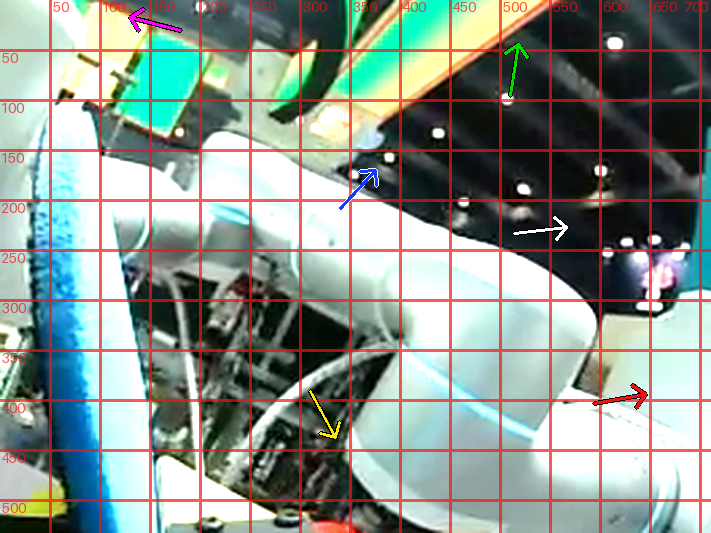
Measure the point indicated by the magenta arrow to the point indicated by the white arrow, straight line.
around 6.8 m
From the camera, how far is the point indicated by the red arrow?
around 0.5 m
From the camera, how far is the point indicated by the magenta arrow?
around 6.5 m
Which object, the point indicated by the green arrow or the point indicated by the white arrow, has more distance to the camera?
the point indicated by the white arrow
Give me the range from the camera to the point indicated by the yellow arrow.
around 2.5 m
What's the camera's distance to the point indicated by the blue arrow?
around 7.8 m
